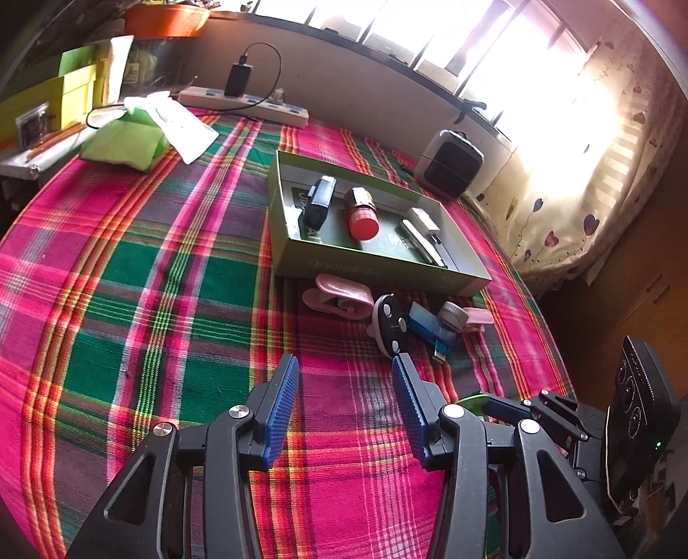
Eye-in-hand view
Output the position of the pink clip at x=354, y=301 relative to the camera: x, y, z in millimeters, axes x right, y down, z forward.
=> 9, 7, 192
